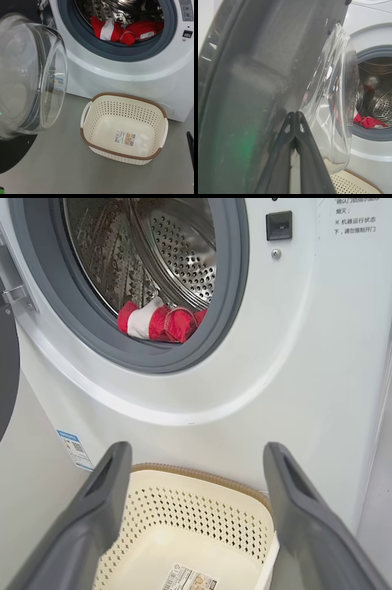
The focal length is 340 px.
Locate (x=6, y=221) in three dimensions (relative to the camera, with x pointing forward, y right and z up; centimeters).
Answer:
(43.7, -25.5, 23.2)

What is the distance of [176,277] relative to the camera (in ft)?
2.060

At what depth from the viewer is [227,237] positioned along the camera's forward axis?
0.308m

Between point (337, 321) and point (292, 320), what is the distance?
0.043 metres

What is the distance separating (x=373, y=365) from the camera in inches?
11.67

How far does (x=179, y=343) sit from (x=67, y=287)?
186 millimetres

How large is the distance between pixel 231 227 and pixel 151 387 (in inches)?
10.01

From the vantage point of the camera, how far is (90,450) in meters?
0.660

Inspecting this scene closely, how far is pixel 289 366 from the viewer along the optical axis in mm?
336

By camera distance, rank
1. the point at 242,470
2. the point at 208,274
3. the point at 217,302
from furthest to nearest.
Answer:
the point at 208,274 → the point at 242,470 → the point at 217,302

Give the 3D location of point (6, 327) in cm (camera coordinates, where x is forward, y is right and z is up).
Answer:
(46.6, -27.1, 9.4)

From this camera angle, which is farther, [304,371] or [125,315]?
[125,315]

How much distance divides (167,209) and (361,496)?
0.580 m

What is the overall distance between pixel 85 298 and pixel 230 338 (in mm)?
269

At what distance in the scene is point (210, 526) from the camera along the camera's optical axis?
54.2cm

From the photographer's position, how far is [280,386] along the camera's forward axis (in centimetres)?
35.7

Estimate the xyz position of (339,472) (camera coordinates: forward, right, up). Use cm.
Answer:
(38.4, 16.4, -8.9)

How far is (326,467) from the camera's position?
39.0cm

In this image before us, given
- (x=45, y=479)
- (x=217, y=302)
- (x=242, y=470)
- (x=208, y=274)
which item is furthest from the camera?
(x=45, y=479)

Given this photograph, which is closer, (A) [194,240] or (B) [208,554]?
(B) [208,554]

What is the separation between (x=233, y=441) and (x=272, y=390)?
4.24 inches

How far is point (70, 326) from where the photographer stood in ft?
1.631

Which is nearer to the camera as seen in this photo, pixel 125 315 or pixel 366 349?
pixel 366 349
